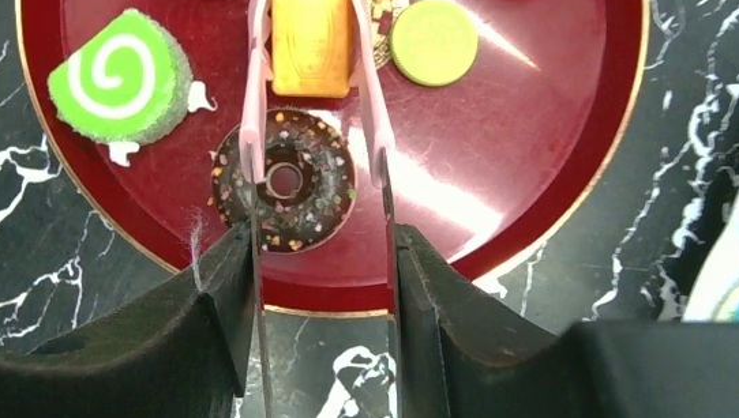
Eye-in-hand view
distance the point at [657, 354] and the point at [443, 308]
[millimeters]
My estimate is 57 mm.
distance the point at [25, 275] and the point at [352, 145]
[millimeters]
My estimate is 175 mm.
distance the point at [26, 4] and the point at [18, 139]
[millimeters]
My estimate is 67 mm.
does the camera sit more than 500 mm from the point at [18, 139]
No.
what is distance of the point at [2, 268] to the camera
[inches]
That's 11.4 in.
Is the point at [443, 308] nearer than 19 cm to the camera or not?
Yes.
